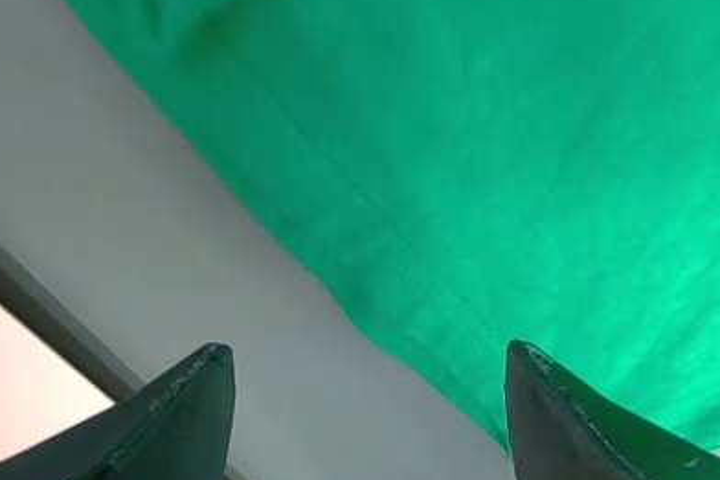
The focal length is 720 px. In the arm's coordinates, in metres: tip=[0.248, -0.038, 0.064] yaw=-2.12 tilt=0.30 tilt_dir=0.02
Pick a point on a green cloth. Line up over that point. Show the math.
Green cloth: pixel (579, 91)
Where the gripper would land: (401, 226)
Error right in the picture: about 0.040 m
Error up in the picture: about 0.040 m
Picture right, in the arm's axes = (cos(yaw), sin(yaw)) = (cos(-2.12), sin(-2.12)) = (-0.522, -0.853)
Picture up, in the arm's axes = (-sin(yaw), cos(yaw)) = (0.853, -0.522)
Move = error right * picture right + error up * picture up = 0.040 * (-0.522, -0.853) + 0.040 * (0.853, -0.522) = (0.013, -0.055) m
New position = tip + move = (0.248, -0.038) + (0.013, -0.055) = (0.261, -0.093) m
Distance to move = sqrt(0.013^2 + (-0.055)^2) = 0.057 m
Lined up before moving (within 0.02 m)? 0.057 >= 0.02, so no
